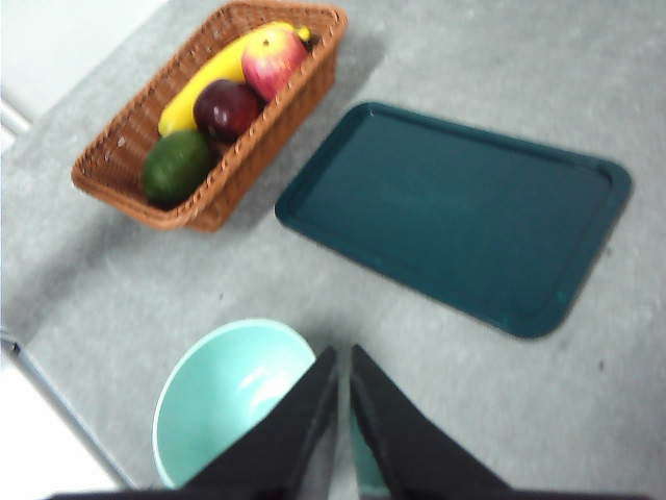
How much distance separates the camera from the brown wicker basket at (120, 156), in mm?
515 millimeters
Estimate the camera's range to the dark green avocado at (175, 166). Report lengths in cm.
45 centimeters
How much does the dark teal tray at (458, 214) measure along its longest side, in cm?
27 centimeters
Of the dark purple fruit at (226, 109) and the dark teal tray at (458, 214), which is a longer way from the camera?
The dark purple fruit
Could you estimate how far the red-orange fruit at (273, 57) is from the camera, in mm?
470 millimeters
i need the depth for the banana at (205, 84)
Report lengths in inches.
20 inches
